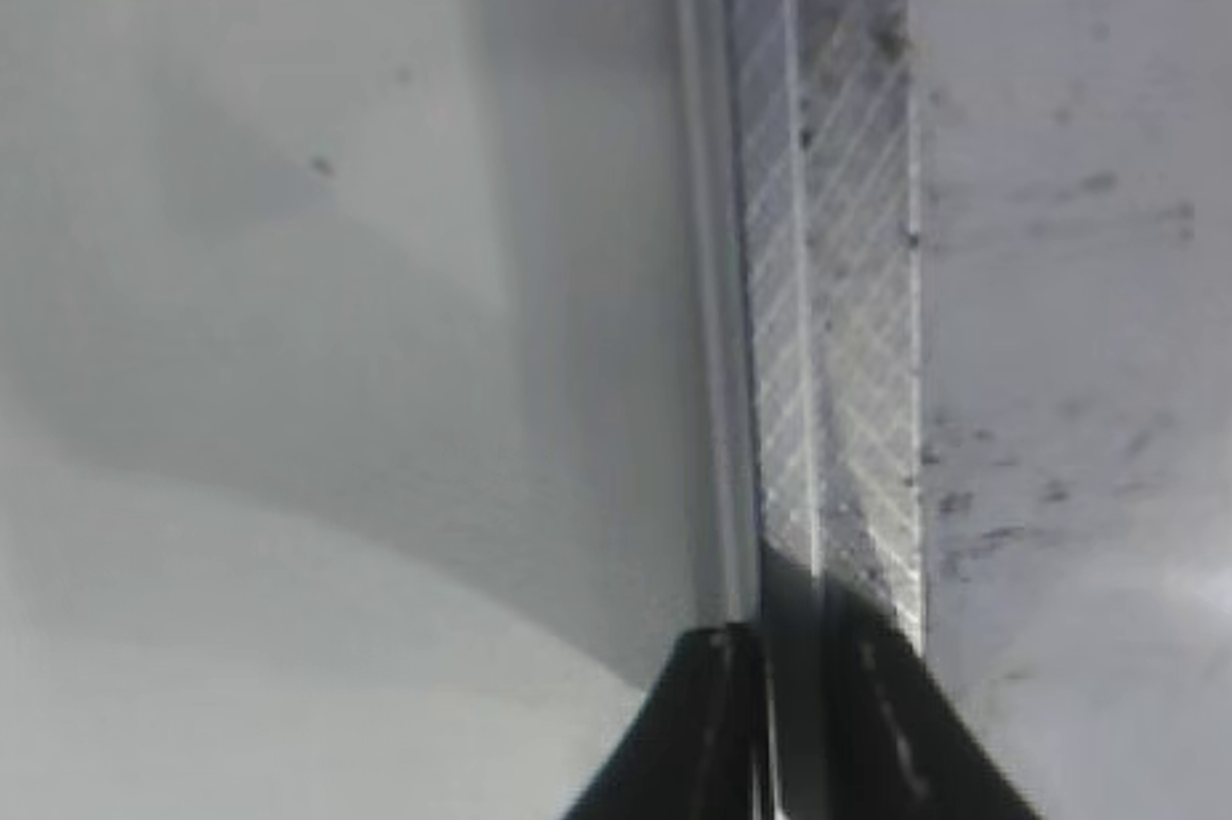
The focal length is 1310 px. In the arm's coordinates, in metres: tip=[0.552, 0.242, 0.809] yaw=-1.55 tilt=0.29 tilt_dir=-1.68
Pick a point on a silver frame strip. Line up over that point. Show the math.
Silver frame strip: pixel (836, 264)
Spot straight below the gripper: (794, 725)
Error right in the picture ≈ 0.005 m
Error up in the picture ≈ 0.044 m
Picture right, in the arm's axes = (cos(yaw), sin(yaw)) = (cos(-1.55), sin(-1.55)) = (0.021, -1.000)
Picture up, in the arm's axes = (-sin(yaw), cos(yaw)) = (1.000, 0.021)
Move = error right × picture right + error up × picture up = 0.005 × (0.021, -1.000) + 0.044 × (1.000, 0.021) = (0.044, -0.004) m
Target = tip + move = (0.552, 0.242) + (0.044, -0.004) = (0.596, 0.238) m
Length of the move = √(0.044² + (-0.004)²) = 0.044 m
Lined up before the move (within 0.02 m)? 0.044 ≥ 0.02, so no
